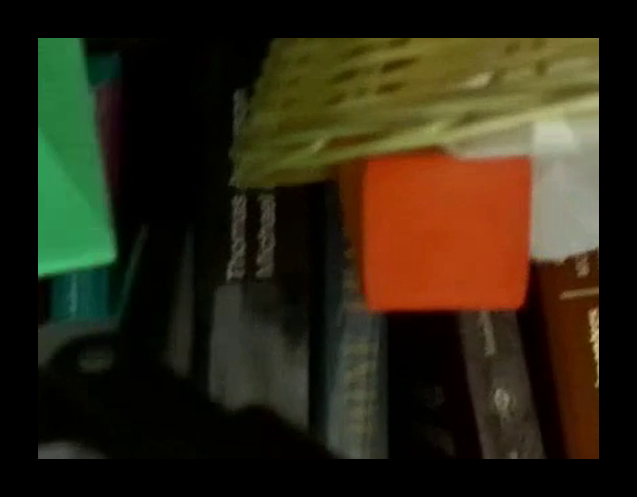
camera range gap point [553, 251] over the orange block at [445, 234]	5 centimetres.
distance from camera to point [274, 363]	31 centimetres.
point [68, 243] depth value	16 centimetres.
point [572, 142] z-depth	21 centimetres.
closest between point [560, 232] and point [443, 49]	Point [443, 49].
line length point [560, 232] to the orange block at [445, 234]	5 centimetres.
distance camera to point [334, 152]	18 centimetres.
